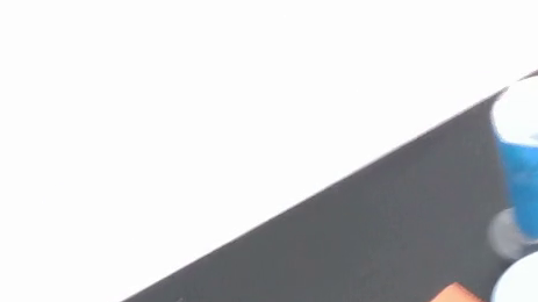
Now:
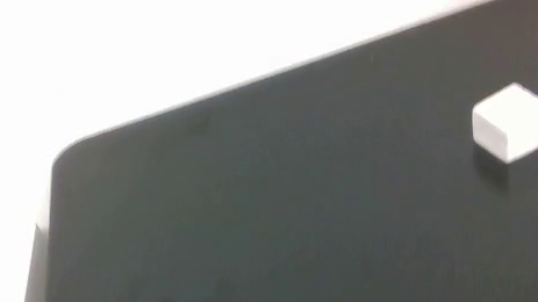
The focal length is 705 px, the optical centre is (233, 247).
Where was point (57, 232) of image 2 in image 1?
out of view
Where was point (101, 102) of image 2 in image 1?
out of view
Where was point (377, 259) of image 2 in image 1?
out of view
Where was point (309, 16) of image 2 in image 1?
[108, 269]
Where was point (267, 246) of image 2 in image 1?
out of view
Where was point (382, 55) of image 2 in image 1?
[191, 295]
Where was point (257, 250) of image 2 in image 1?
out of view
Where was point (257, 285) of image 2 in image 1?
out of view
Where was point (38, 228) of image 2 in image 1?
out of view
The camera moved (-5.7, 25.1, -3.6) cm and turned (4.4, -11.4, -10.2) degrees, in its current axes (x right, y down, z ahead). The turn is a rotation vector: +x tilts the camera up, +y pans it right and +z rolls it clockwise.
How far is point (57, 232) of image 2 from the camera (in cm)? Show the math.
In image 1: out of view, so can't triangulate
Depth ≈ 54.5 cm
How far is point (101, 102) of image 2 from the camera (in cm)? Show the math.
In image 1: out of view, so can't triangulate
Depth ≈ 61.5 cm
